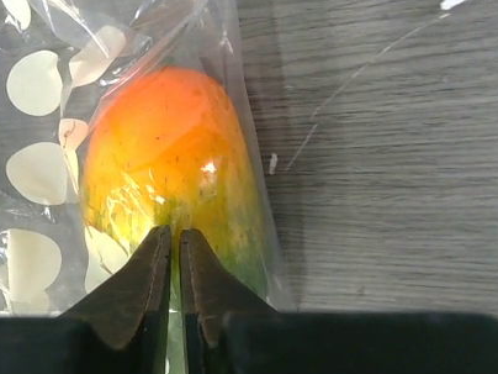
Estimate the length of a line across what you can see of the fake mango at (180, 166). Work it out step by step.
Actual span ≈ 5.9 cm
Edge pixels: (91, 138), (260, 193)
Apparent span = √((260 − 91)² + (193 − 138)²) = 178 px
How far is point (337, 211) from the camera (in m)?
0.182
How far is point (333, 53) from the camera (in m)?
0.168
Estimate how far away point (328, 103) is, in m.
0.173
